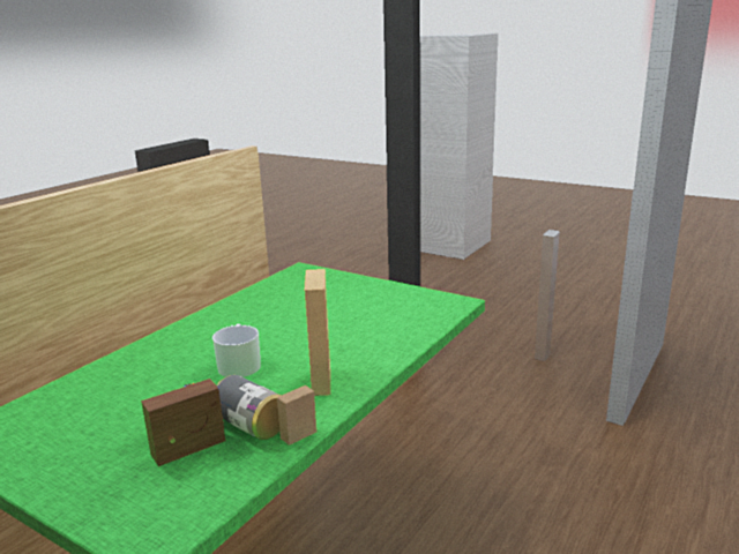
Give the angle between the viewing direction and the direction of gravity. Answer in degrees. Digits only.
69

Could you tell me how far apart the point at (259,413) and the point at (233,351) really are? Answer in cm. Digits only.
22.6

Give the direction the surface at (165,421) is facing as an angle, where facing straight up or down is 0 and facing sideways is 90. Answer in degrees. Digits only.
90

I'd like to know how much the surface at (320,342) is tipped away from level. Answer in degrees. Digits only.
90

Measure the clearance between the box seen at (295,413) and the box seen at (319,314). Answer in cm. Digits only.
9.2

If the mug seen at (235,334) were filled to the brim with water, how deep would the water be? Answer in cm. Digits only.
6.5

